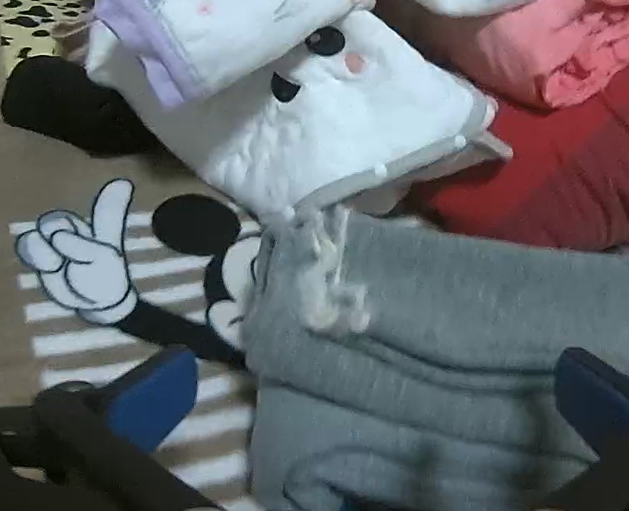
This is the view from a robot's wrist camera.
Operator: What's the depth of the point at (628, 324) in this frame (cm)? Round it.
Robot: 25
Operator: Work out whether the point at (483, 429) or the pink garment at (578, 42) is the more distant one.
Robot: pink garment at (578, 42)
Operator: Do you think the folded grey knit garment at (452, 364) or the point at (623, 111) is closer to the camera?
Robot: folded grey knit garment at (452, 364)
Operator: Estimate depth: the point at (569, 63). Give it in cm. Round it.
Robot: 39
Operator: is the point at (244, 25) behind the point at (11, 362) depth-wise
True or false?
Robot: true
Operator: Please report the distance between the lens and the point at (550, 302). Give it in cm. Round it.
Robot: 26
